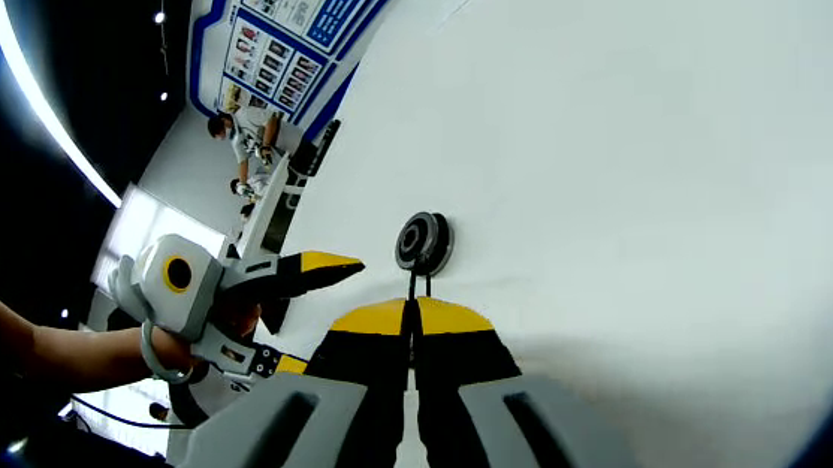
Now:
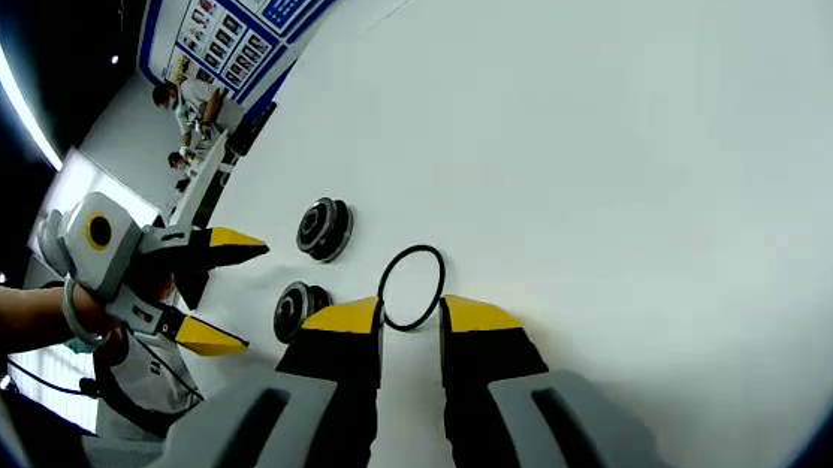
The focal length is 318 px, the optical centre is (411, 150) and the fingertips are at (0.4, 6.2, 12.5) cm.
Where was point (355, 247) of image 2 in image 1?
[459, 259]
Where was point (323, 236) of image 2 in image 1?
[427, 252]
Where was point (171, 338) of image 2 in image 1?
[266, 377]
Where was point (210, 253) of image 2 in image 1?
[301, 278]
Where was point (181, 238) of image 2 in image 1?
[268, 267]
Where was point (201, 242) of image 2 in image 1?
[290, 269]
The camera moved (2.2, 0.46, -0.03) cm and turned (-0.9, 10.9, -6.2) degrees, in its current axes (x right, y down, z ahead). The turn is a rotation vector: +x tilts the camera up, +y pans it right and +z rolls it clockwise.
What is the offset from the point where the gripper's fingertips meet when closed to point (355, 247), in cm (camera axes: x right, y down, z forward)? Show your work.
Same point in image 1: (459, 259)
Lens distortion: too large to triangulate
Estimated depth: about 18.9 cm
Right of the camera: about -3.5 cm
Down from the camera: about 6.0 cm
Offset = (right, down, depth) - fingertips = (-3.5, 6.0, 18.9) - (0.4, 6.2, 12.5) = (-3.9, -0.2, 6.4) cm
If I closed now, would that point be between the fingertips? no
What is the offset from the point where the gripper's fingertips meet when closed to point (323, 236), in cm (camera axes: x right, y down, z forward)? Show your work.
Same point in image 1: (427, 252)
Lens distortion: too large to triangulate
Estimated depth: about 18.8 cm
Right of the camera: about -5.5 cm
Down from the camera: about 5.4 cm
Offset = (right, down, depth) - fingertips = (-5.5, 5.4, 18.8) - (0.4, 6.2, 12.5) = (-5.9, -0.8, 6.3) cm
If I closed now, would that point be between the fingertips? no
